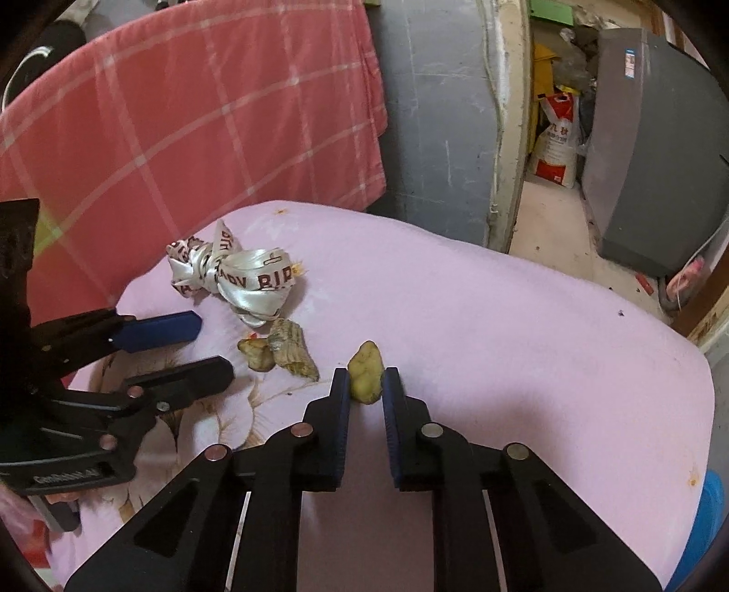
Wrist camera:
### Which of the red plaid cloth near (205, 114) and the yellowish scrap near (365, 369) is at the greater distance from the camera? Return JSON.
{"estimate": "red plaid cloth"}

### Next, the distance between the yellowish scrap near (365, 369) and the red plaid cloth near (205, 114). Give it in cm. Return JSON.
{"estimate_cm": 27.9}

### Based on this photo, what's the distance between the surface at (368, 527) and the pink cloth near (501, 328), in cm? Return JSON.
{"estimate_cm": 10.4}

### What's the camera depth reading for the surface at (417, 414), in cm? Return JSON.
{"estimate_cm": 8.9}

